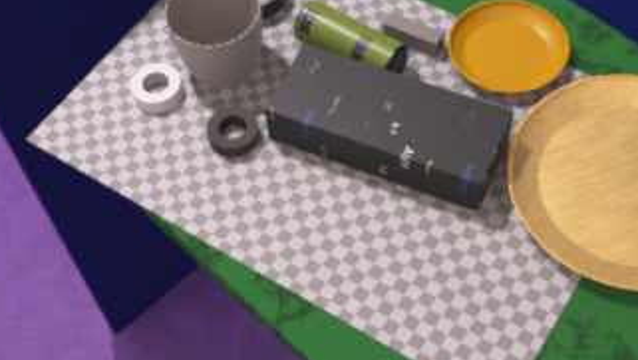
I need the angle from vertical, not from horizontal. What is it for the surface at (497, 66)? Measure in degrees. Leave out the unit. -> 90
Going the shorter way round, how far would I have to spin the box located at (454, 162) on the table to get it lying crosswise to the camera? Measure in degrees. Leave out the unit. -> 25
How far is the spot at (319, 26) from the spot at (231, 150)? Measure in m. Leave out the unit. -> 0.182
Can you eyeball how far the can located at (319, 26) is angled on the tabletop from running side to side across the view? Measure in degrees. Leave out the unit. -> 36
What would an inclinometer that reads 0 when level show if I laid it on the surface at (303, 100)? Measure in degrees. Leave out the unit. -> 0
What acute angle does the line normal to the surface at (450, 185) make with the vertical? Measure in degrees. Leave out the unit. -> 89
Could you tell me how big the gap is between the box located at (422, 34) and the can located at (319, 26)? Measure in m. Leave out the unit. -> 0.020
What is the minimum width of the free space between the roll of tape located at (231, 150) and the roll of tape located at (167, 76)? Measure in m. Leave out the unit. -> 0.056
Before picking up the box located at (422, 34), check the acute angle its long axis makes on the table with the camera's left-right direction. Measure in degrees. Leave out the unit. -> 30
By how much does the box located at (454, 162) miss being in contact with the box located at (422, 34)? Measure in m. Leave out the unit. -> 0.080
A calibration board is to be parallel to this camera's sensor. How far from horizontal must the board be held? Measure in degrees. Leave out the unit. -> 33
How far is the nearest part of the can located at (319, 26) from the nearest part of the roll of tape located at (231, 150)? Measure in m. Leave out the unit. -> 0.114
